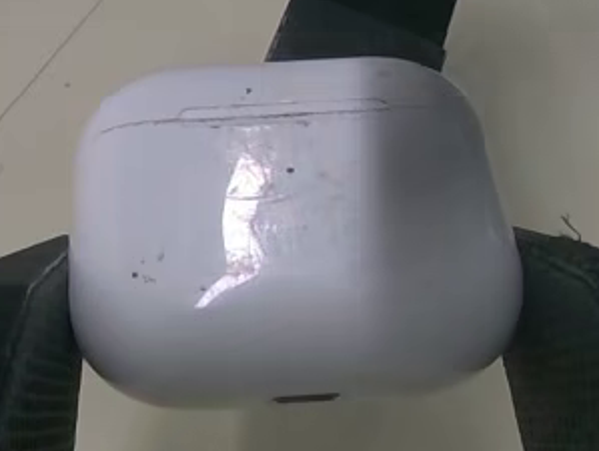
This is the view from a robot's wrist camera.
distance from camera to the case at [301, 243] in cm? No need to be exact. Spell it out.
Eight centimetres.

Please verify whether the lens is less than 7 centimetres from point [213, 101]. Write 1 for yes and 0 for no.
0

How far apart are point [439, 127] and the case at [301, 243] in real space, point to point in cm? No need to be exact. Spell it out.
Two centimetres.

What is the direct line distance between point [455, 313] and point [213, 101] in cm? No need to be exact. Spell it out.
Four centimetres.

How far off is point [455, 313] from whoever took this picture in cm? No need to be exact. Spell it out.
Eight centimetres.

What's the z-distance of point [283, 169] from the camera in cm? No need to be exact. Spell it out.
Nine centimetres.

